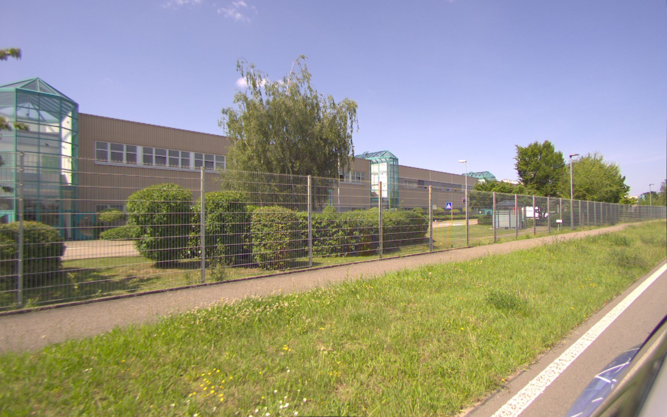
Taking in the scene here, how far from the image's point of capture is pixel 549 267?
7.72 meters

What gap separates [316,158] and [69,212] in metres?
23.2

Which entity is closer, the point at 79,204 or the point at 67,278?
the point at 67,278

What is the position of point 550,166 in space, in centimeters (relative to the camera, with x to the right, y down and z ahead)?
(2709, -444, 4227)

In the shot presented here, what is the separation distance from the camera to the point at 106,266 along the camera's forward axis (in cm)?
855

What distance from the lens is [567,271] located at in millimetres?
7300

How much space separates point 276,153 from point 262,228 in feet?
31.3

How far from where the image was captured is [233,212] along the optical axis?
28.9 ft

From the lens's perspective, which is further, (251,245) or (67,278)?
(251,245)

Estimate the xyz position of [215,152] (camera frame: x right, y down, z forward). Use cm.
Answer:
(-1248, -554, 3787)

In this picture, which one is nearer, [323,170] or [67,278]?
[67,278]

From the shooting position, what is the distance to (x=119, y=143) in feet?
103

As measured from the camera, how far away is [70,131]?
28905 millimetres

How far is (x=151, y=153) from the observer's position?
1310 inches

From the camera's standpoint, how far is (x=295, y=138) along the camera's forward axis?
72.7 feet

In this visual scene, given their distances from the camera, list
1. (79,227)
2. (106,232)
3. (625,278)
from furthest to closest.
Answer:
(79,227) > (625,278) > (106,232)

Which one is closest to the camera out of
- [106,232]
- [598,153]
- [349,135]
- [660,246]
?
[106,232]

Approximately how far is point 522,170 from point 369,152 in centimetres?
2412

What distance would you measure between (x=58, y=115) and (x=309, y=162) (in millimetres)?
27186

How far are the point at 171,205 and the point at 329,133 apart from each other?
37.5 ft

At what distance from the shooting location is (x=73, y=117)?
28.9m

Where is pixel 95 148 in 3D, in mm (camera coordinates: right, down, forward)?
(-20330, -4670, 30000)

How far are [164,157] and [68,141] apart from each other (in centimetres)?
845
